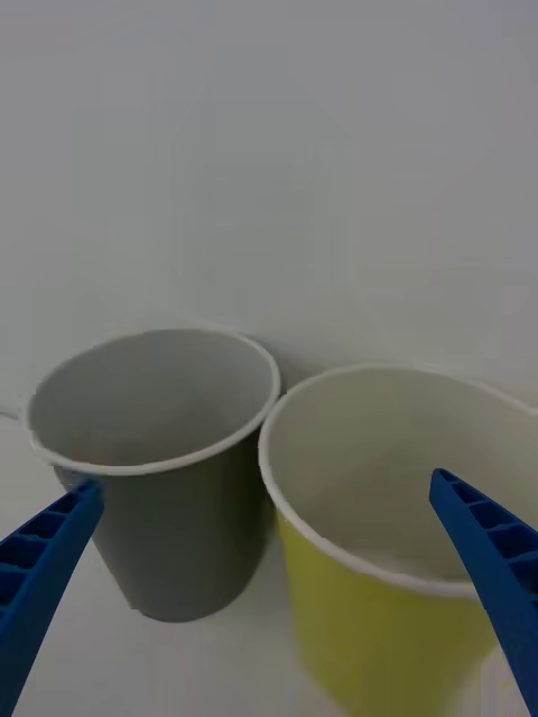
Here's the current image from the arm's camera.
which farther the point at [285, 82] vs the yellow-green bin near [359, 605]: the point at [285, 82]
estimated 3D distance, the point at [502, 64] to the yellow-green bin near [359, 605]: 342 mm
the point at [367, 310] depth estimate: 392 mm
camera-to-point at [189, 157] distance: 390 mm
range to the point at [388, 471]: 405 mm
